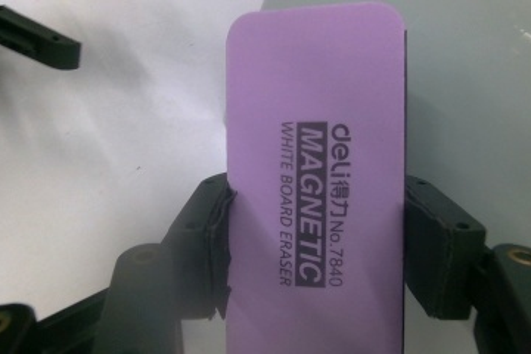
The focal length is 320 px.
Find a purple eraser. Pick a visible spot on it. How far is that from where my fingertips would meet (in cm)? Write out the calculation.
Where the fingertips would meet: at (308, 195), depth ≈ 11.2 cm
Purple eraser: at (316, 56), depth ≈ 8.1 cm
Forward = object depth - fingertip depth = 8.1 - 11.2 = -3.1 cm
Right of the fingertips ≈ 0.0 cm
Down from the fingertips ≈ -3.7 cm
Total distance = √(forward² + right² + down²) = √((-3.1)² + 0.0² + (-3.7)²) = 4.8 cm
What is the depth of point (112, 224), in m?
0.20
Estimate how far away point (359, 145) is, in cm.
7.9
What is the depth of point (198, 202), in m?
0.08
